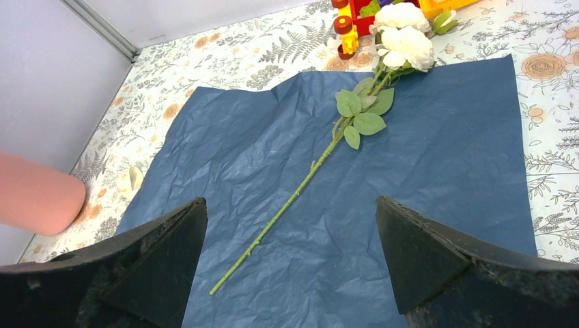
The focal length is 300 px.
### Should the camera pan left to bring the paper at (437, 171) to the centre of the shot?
No

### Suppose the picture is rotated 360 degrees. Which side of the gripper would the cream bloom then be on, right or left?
Right

